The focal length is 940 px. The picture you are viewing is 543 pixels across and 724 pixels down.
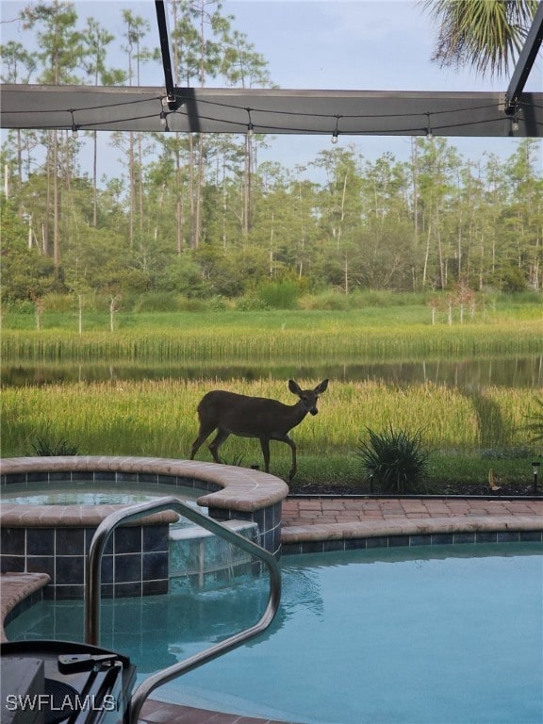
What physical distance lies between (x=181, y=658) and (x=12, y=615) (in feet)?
3.07

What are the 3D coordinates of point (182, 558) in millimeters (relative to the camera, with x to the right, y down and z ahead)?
(-528, 1165, 5594)

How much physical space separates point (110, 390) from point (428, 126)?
432 cm

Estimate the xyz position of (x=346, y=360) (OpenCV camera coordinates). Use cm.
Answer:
(82, -2, 1029)

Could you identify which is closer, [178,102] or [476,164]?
[178,102]

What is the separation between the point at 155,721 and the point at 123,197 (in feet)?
24.2

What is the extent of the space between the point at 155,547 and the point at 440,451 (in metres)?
5.08

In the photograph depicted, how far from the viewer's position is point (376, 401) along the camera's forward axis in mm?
10141

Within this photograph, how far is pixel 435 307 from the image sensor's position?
34.2 feet

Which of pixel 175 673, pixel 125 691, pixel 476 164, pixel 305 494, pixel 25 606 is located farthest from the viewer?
pixel 476 164

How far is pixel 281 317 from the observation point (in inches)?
406

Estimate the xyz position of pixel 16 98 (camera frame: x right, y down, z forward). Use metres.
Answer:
(-2.36, -2.43, 8.72)

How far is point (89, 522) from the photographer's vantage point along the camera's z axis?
17.2ft

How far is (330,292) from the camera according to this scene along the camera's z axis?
33.9ft

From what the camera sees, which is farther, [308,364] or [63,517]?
[308,364]

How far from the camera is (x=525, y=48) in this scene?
765 centimetres

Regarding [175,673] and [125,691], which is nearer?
[125,691]

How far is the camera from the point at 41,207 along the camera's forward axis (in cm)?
1022

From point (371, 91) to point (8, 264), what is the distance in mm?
4300

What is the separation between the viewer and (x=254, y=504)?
5902 mm

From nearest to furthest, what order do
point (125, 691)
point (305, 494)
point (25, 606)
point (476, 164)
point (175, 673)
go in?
point (125, 691)
point (175, 673)
point (25, 606)
point (305, 494)
point (476, 164)

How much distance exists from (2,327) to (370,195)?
4281 millimetres

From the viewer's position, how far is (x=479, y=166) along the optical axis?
1027 centimetres
